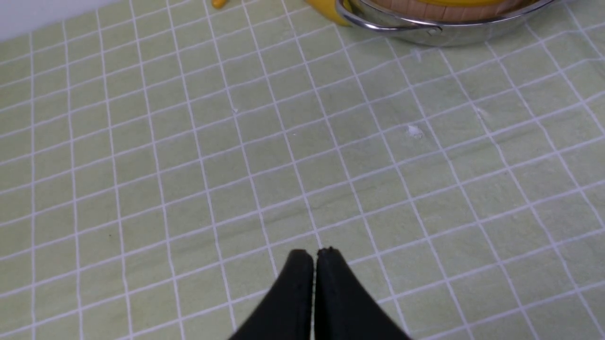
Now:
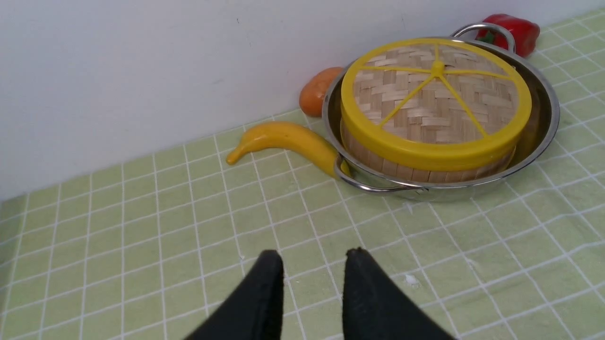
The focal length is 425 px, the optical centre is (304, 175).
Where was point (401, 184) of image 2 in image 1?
[411, 22]
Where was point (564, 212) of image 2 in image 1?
[586, 57]
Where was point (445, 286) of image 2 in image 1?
[449, 136]
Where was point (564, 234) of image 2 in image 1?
[584, 81]
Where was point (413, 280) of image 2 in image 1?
[416, 131]
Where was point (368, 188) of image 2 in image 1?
[375, 26]
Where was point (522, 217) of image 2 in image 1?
[540, 63]
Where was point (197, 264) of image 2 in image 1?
[187, 117]
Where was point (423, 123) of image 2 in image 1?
out of view
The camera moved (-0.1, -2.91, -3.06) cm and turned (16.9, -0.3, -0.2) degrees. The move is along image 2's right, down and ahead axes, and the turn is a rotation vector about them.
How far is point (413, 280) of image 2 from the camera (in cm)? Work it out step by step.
Match in image 1: (416, 131)
Lens distortion: small
Without the rotation = (416, 131) rotated by (-16.9, 0.3, 0.2) degrees = (420, 258)
Parallax in y = 258 - 280 = -22 px
Pixels from centre = 258 - 175 = 83 px
Depth = (focal length * move down - pixels from centre * move ahead) / parallax = (425 * (-2.91) - 83 * (-3.06)) / (-22) = (-1236.75 - (-253.98)) / (-22) = -982.77 / (-22) = 44.7 cm
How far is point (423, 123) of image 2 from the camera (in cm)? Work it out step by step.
Match in image 1: out of view, so can't triangulate
Estimated depth ≈ 47.1 cm
